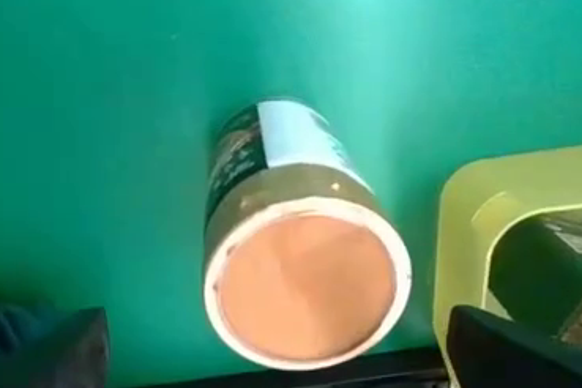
Operator: Judging from the image, how far is the yellow bin @ x=483, y=193 from the green jar @ x=302, y=240? [centimeters]
Robot: 12.1
Operator: The yellow bin and the green jar: which one is nearer to the camera?
Robot: green jar
Operator: Measure the width of the green jar from the image. [centimeters]
Robot: 5.3
